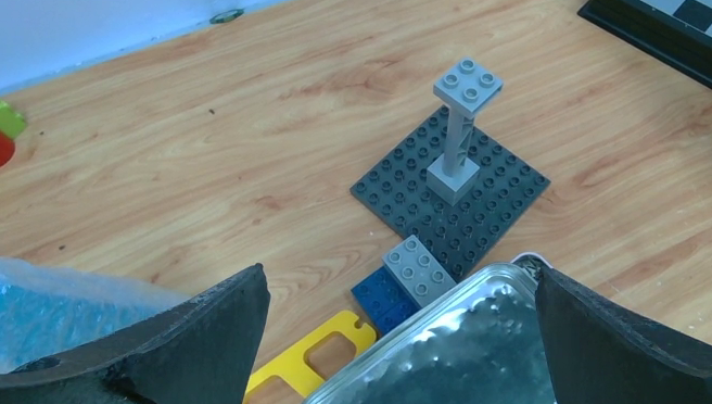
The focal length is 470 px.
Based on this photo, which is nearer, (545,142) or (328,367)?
(328,367)

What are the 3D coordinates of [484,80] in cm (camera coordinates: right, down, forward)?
(8.0, -7.5, 28.9)

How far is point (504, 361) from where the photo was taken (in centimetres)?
29.5

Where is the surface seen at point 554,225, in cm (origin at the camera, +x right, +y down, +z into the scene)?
(17.3, 2.0, 39.3)

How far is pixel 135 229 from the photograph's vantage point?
437 mm

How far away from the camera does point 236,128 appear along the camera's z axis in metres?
0.477

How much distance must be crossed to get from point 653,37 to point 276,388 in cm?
49.0

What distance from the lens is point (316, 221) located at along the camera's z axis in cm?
42.1

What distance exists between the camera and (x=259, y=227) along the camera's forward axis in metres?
0.425

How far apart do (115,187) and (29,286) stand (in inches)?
10.36

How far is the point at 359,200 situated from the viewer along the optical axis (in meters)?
0.421

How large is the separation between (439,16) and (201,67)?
0.262 m

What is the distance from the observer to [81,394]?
6.6 centimetres

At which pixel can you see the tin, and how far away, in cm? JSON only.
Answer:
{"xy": [447, 393], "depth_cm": 29.0}

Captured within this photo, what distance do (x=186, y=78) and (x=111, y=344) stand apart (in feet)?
1.539

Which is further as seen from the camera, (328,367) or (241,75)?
(241,75)

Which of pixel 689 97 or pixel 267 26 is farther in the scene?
pixel 267 26

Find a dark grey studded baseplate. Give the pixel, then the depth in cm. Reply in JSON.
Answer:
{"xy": [415, 199], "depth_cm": 41.1}

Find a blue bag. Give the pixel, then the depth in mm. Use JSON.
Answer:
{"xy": [3, 295], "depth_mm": 203}

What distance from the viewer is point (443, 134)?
0.437 meters
